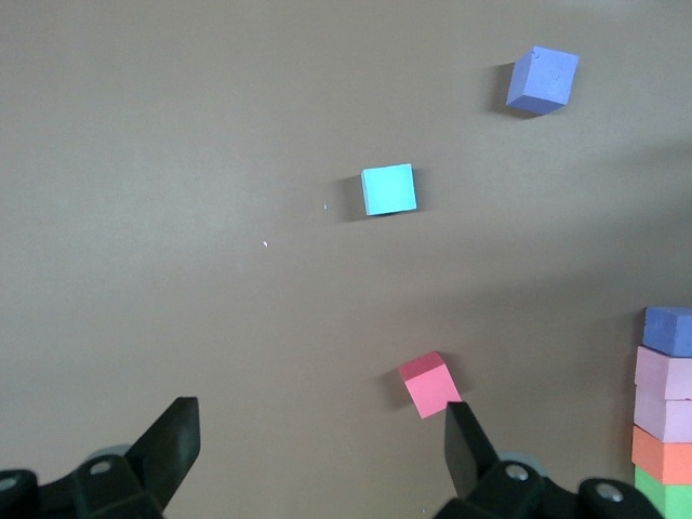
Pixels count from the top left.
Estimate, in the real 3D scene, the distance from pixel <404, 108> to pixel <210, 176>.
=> about 0.290 meters
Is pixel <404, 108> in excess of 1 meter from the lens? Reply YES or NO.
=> NO
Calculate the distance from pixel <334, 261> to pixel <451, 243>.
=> about 0.171 meters
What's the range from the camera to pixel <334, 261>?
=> about 0.606 meters
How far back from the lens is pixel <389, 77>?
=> about 0.582 meters
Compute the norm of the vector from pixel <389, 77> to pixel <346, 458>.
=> about 0.566 meters
